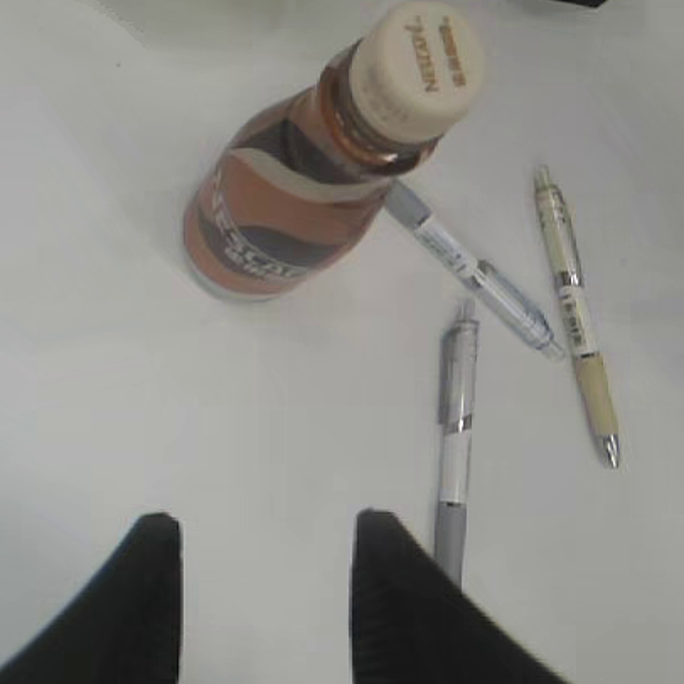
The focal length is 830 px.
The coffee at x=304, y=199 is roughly 4.7 cm across.
